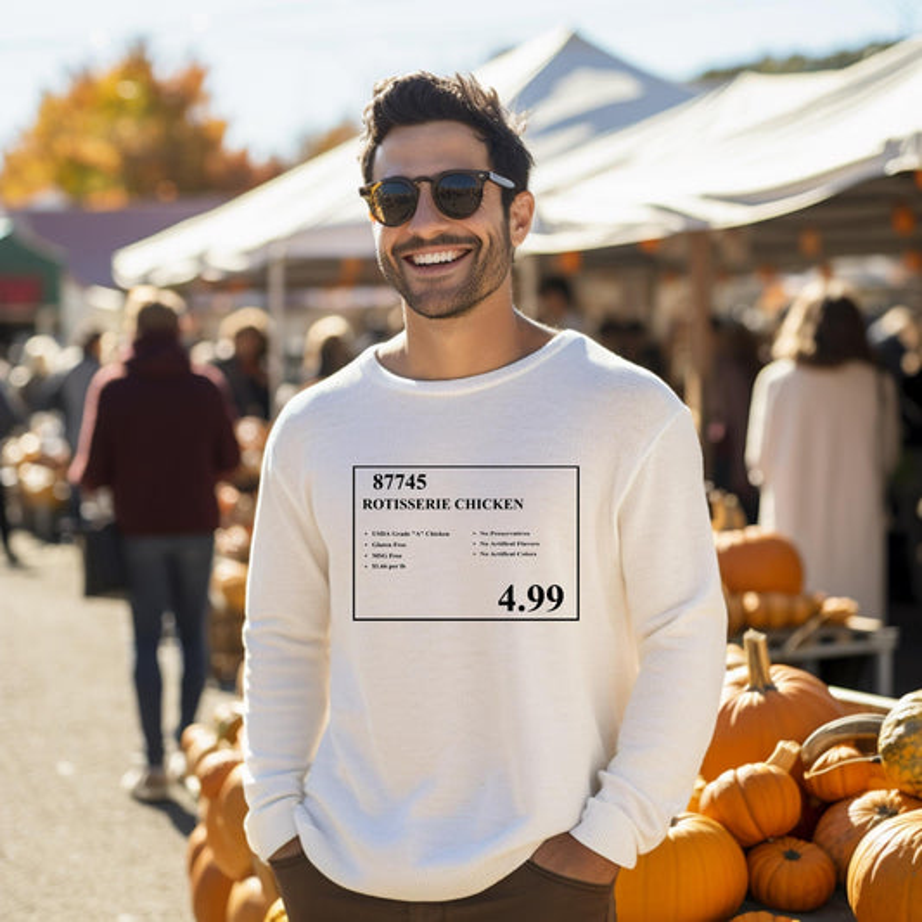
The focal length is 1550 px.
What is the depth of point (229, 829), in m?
4.145
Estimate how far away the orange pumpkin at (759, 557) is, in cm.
587.5
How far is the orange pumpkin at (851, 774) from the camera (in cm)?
345.7
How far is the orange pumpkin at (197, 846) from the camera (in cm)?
462.9
